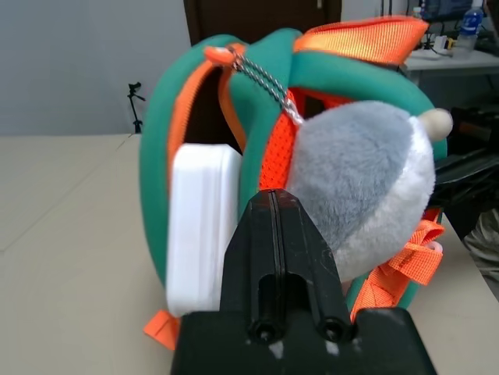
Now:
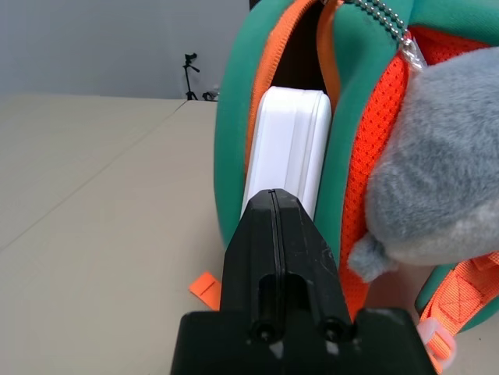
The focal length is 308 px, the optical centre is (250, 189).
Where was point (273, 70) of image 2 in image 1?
[183, 130]
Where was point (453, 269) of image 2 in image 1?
[367, 279]
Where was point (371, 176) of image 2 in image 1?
hidden
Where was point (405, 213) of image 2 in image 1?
hidden
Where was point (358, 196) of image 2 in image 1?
hidden
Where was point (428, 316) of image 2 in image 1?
hidden
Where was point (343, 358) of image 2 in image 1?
on the gripper
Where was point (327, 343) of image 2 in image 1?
on the gripper
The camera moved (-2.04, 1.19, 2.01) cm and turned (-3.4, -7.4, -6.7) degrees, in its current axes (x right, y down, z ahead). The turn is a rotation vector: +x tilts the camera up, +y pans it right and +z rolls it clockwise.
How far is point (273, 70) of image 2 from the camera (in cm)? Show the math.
Match in image 1: (183, 130)
Lens distortion: small
Without the rotation = (183, 130) rotated by (3.4, 7.4, 6.7) degrees = (231, 107)
Disparity in x = 231 - 273 = -42 px
Pixels from centre = 231 - 250 = -19 px
Depth = (focal length * move right - pixels from centre * move ahead) / disparity = (308 * (-2.04) - (-19) * 2.01) / (-42) = (-628.32 - (-38.19)) / (-42) = -590.13 / (-42) = 14.1 cm
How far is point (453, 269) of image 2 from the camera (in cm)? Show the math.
Match in image 1: (367, 279)
Lens distortion: small
Without the rotation = (367, 279) rotated by (3.4, 7.4, 6.7) degrees = (402, 280)
Disparity in x = 402 - 453 = -51 px
Pixels from centre = 402 - 250 = 152 px
Depth = (focal length * move right - pixels from centre * move ahead) / disparity = (308 * (-2.04) - 152 * 2.01) / (-51) = (-628.32 - 305.52) / (-51) = -933.84 / (-51) = 18.3 cm
